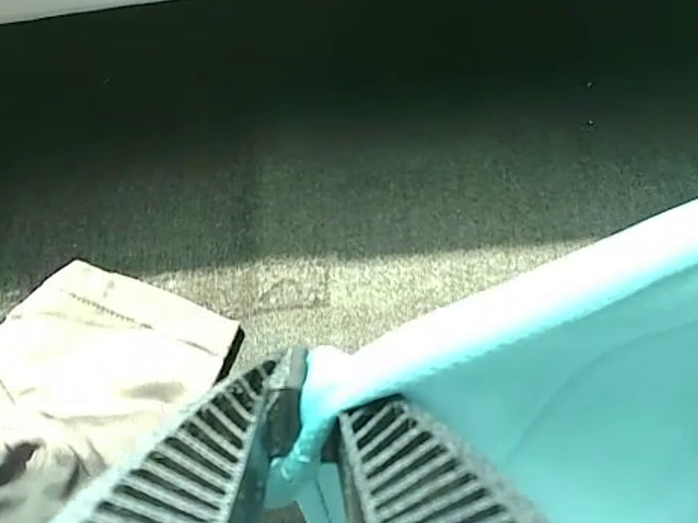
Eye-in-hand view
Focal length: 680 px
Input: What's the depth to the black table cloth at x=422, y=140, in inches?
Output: 13.2 in
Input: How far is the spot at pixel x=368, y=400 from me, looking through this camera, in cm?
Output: 11.4 cm
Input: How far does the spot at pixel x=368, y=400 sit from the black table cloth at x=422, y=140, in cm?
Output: 23.9 cm
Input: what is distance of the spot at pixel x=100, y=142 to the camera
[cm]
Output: 37.1 cm
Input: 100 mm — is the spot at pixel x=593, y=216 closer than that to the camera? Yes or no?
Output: No
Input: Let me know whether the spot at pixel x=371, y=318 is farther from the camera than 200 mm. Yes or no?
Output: Yes
